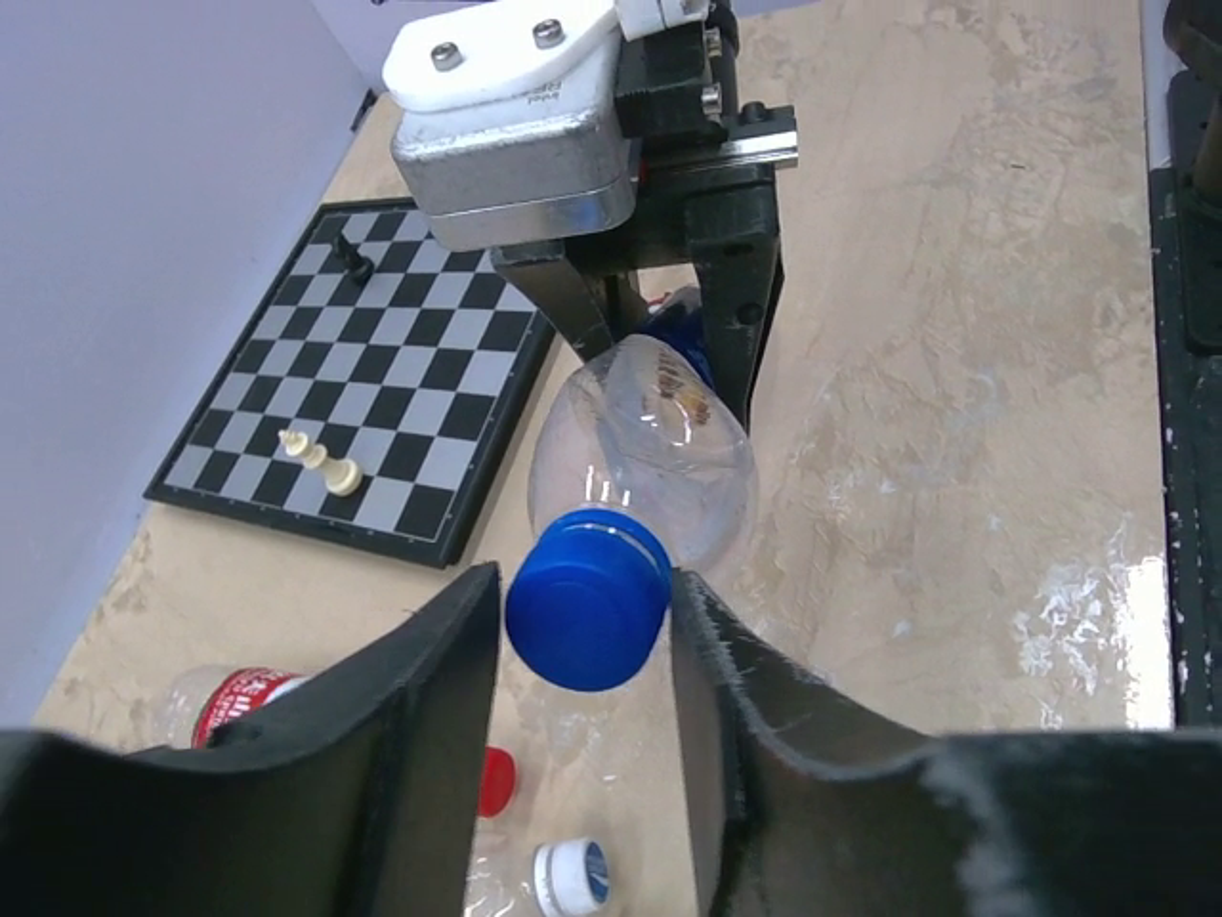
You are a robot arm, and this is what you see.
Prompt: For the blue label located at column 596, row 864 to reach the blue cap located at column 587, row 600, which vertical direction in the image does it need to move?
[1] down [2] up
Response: 2

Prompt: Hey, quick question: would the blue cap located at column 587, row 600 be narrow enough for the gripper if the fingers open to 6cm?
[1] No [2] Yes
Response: 2

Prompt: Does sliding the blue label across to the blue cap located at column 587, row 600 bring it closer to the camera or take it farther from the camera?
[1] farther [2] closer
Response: 2

